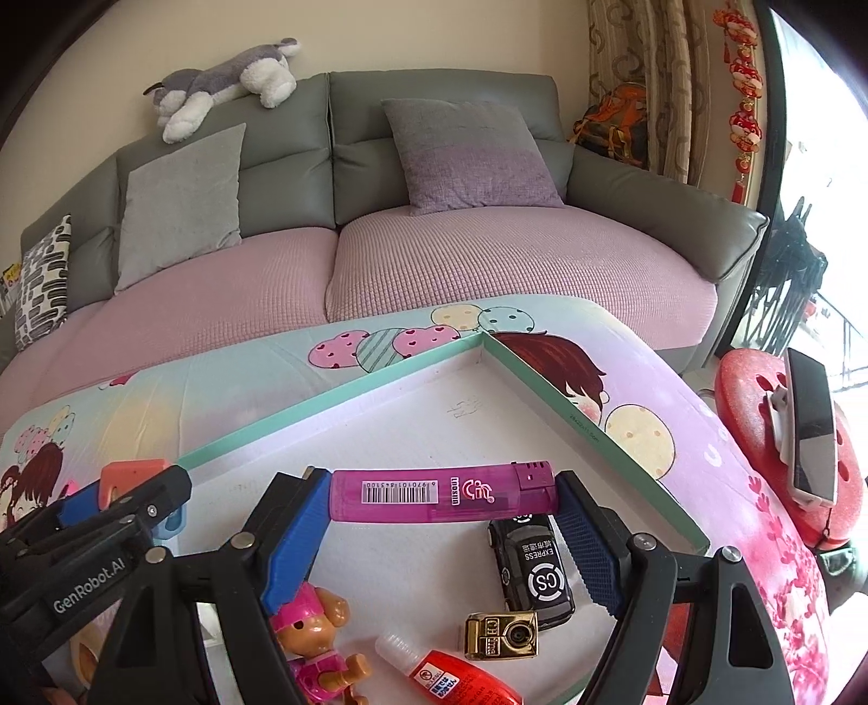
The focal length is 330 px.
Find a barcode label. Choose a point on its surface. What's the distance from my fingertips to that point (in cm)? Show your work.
Where the fingertips would meet: pixel (442, 475), depth ~ 12.9 cm
Barcode label: pixel (399, 492), depth ~ 10.8 cm
Forward = object depth - fingertip depth = 10.8 - 12.9 = -2.1 cm
Right of the fingertips ~ -1.5 cm
Down from the fingertips ~ 0.0 cm
Straight-line distance = sqrt(forward**2 + right**2 + down**2) = sqrt((-2.1)**2 + (-1.5)**2 + 0.0**2) = 2.6 cm
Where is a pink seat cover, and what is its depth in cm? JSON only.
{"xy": [434, 261], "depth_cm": 46.4}
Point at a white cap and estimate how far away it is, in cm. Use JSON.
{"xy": [399, 649], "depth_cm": 11.6}
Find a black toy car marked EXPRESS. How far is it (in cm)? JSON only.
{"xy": [535, 570], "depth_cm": 13.3}
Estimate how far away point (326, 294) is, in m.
0.490
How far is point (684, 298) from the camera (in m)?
0.520
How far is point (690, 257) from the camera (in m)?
0.556
